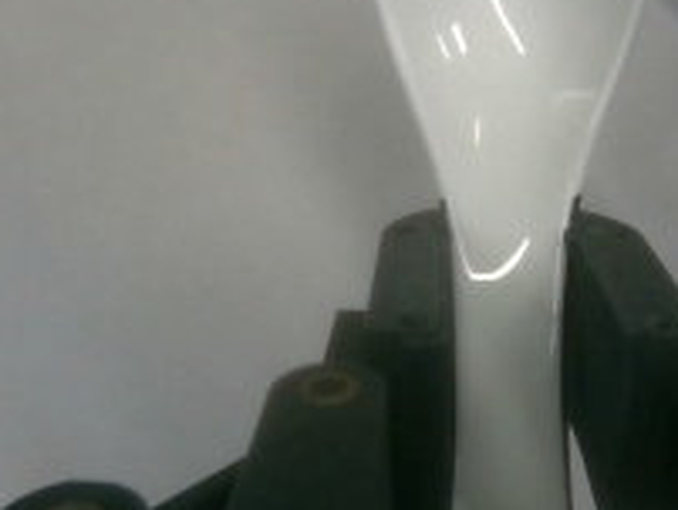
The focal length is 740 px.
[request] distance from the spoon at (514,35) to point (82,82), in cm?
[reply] Somewhere around 13.6 cm.
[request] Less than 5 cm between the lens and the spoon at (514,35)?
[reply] nope
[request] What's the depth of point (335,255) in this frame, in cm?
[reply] Estimated at 17.0 cm.
